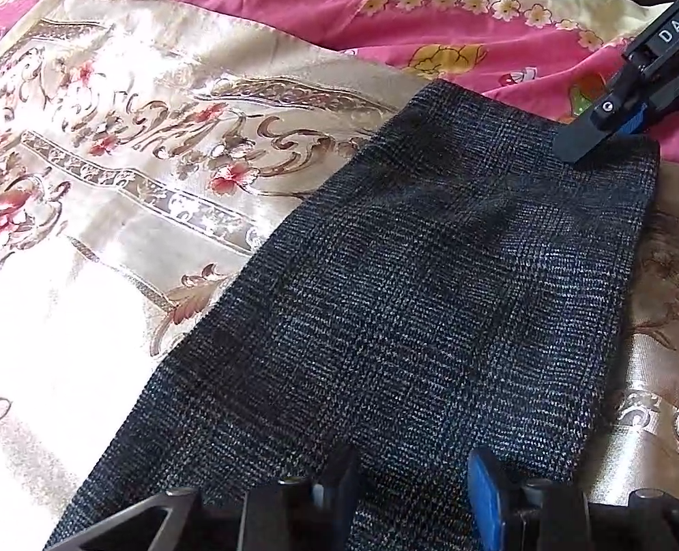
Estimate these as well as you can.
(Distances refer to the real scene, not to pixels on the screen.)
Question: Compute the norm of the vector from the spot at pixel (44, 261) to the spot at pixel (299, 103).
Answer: 0.194 m

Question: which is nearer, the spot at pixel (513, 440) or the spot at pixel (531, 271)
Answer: the spot at pixel (513, 440)

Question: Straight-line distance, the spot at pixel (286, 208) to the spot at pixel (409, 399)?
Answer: 0.126 m

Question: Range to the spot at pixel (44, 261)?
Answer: 0.293 m

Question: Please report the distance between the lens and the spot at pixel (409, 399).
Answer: 0.167 m

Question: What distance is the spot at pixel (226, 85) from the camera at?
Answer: 0.369 m

